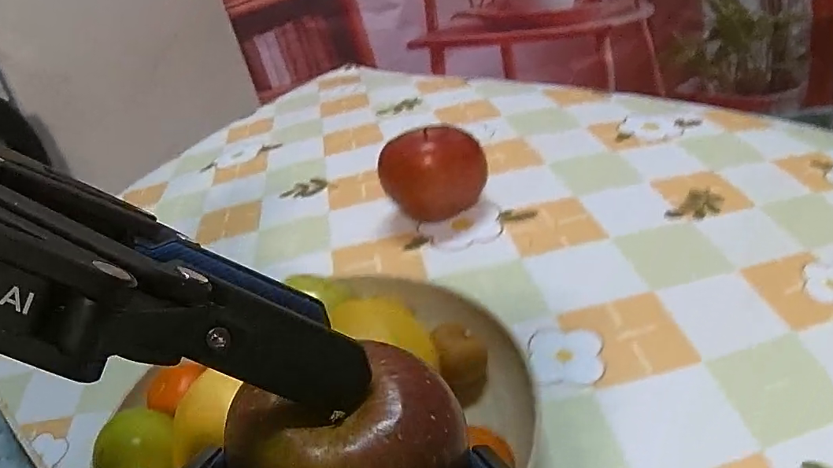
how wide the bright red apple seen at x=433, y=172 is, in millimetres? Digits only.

68

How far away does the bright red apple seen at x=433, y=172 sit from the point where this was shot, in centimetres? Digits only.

34.8

